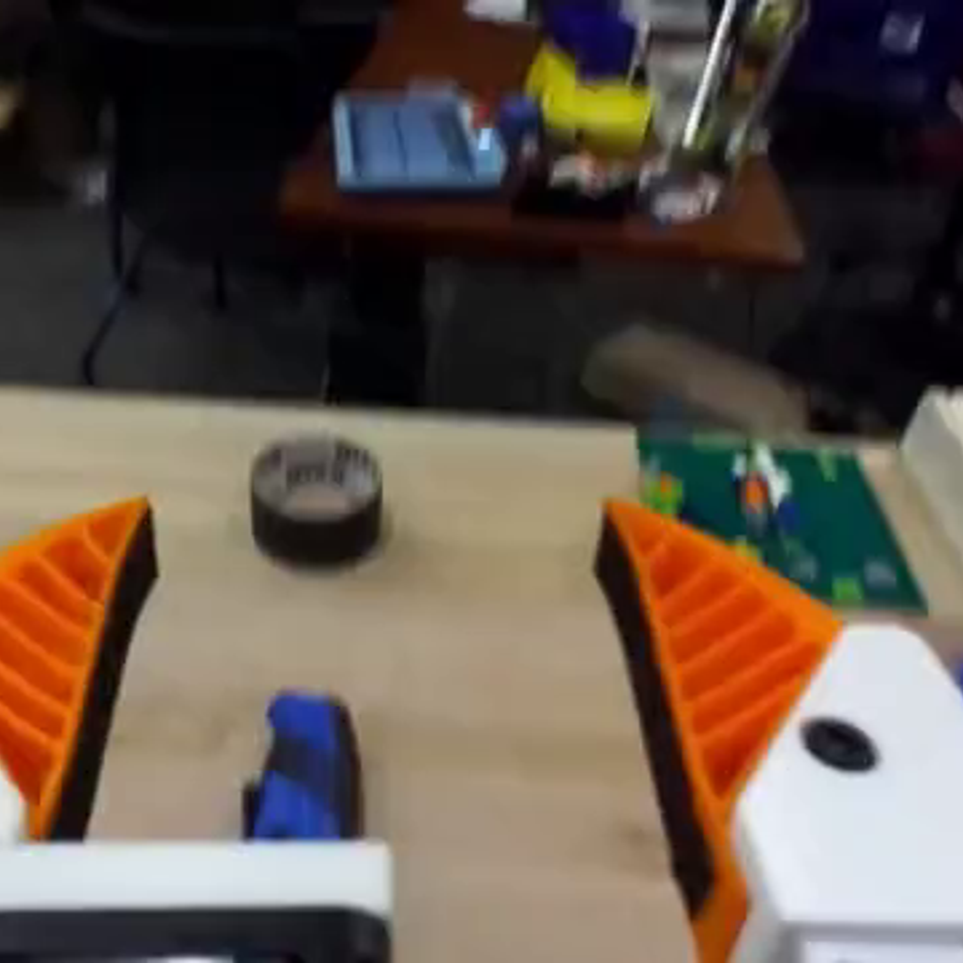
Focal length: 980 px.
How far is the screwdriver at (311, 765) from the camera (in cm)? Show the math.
Actual size ≈ 4.7 cm
Opposite edges: (263, 765), (359, 765)
Size in the image = 359 - 263 = 96 px
Distance = focal length * actual size / size in the image = 980 * 4.7 / 96 = 48.0 cm
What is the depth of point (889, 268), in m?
2.958
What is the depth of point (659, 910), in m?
0.460
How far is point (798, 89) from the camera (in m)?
3.600
